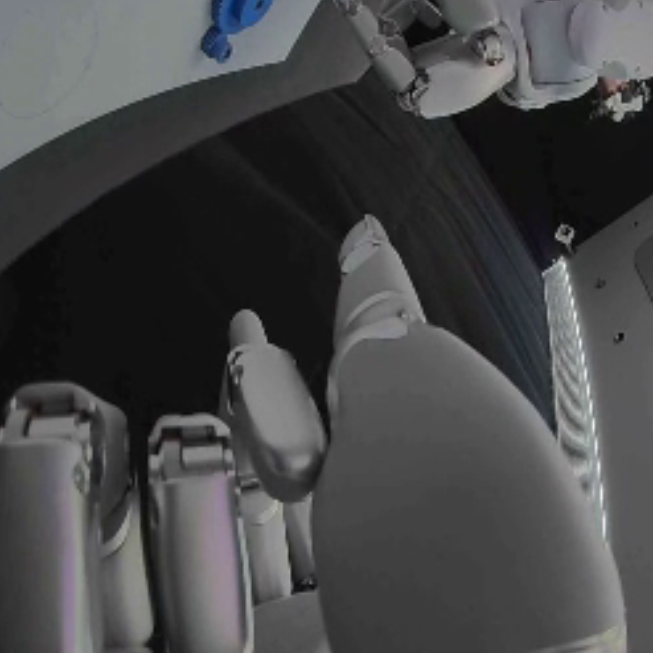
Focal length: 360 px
Q: Find the real distance, not the image one, between point (582, 183) and point (619, 355). Answer in m. Leave out the unit.
A: 1.13
Q: Less than 0.7 m from the camera: is that where point (641, 392) is? True or false?
A: false
Q: Give the depth of point (638, 382) relative to the camera. Answer in m. Leave out the unit.
A: 1.26
Q: For this image, determine the depth of point (553, 345). Answer in m. Leave out the unit.
A: 1.93
